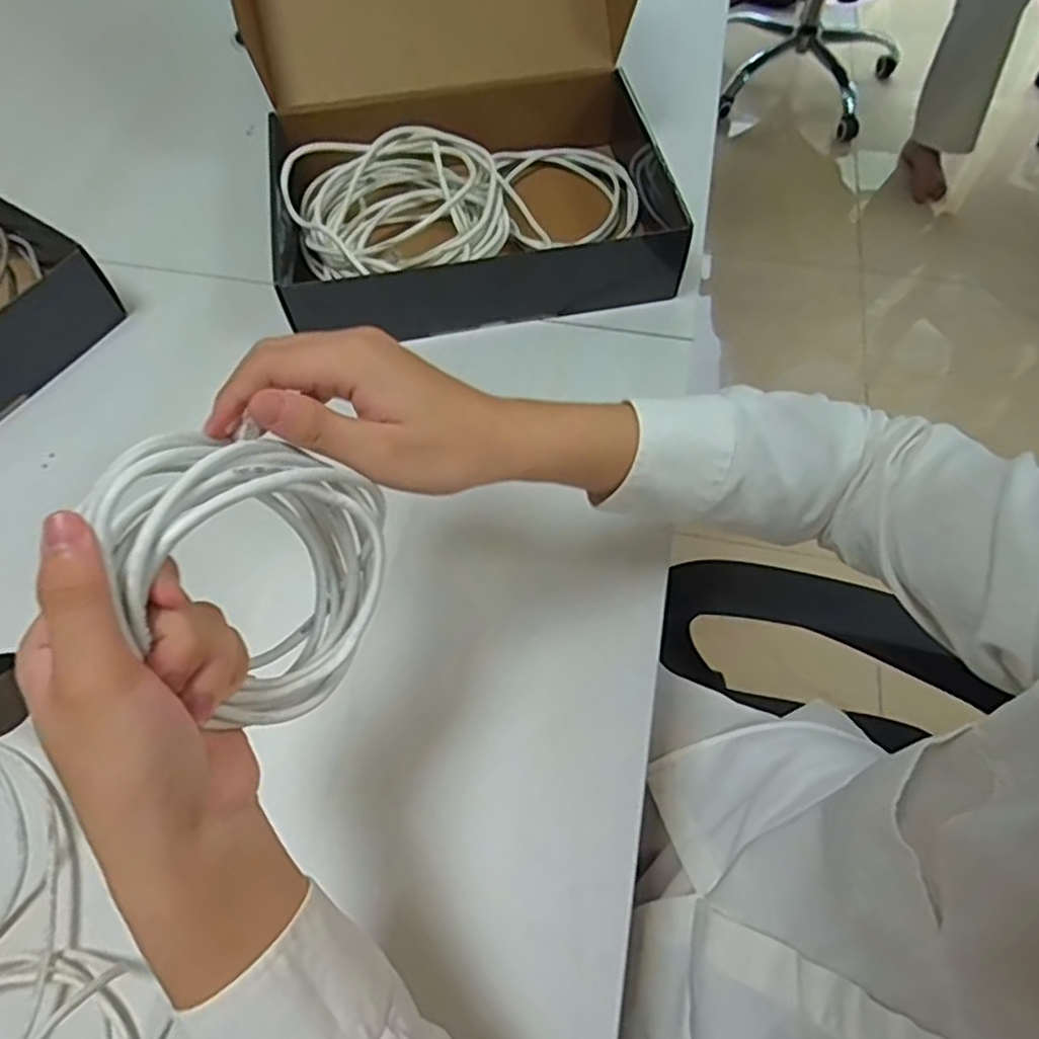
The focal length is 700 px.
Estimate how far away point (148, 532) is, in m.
0.27
